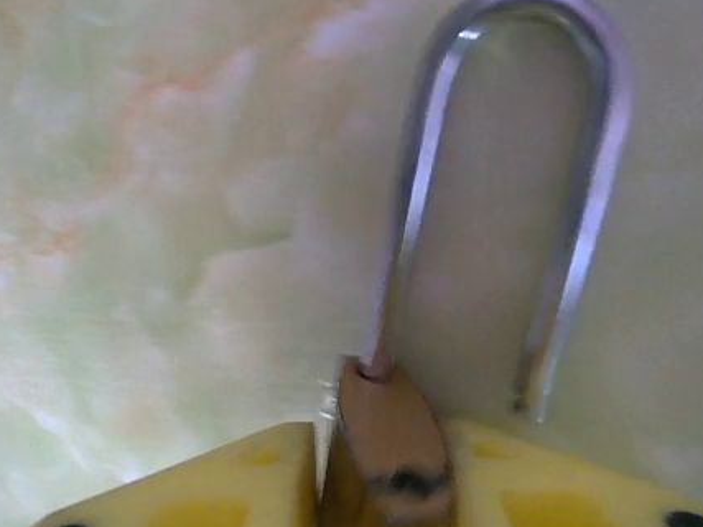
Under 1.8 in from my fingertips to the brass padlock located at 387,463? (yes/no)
yes
